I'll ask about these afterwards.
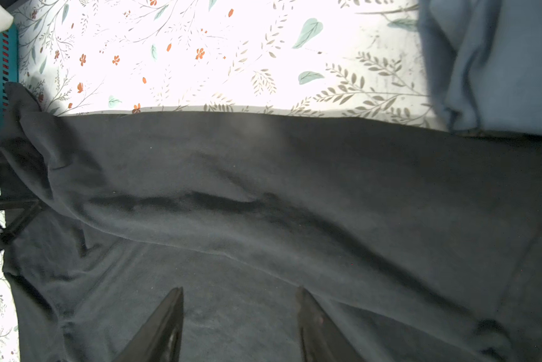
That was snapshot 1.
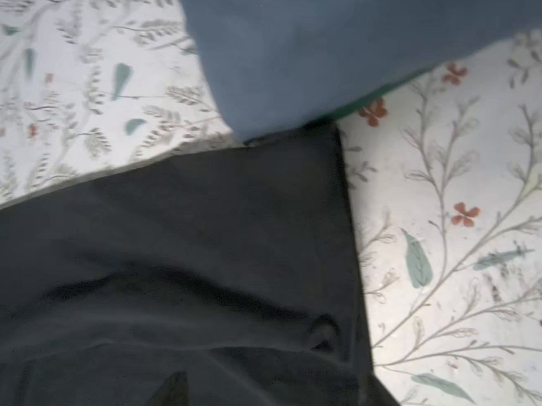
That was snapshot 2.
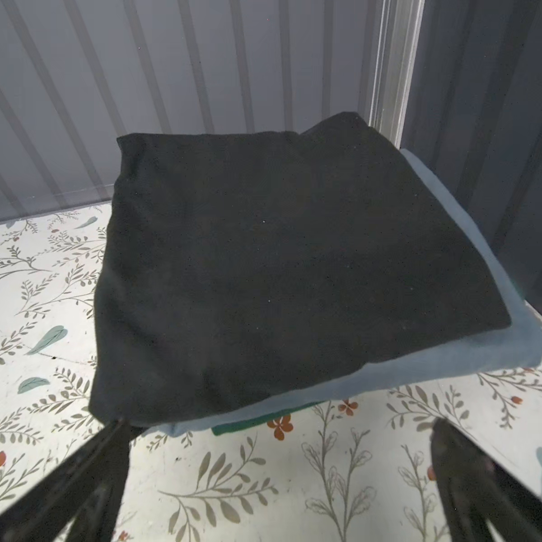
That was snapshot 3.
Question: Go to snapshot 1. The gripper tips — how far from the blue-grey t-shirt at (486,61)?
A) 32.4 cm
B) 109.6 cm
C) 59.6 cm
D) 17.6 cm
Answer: D

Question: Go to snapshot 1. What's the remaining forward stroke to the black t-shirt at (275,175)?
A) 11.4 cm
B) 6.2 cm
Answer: A

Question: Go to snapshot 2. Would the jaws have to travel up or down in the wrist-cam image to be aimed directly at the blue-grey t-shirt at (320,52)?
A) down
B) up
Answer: B

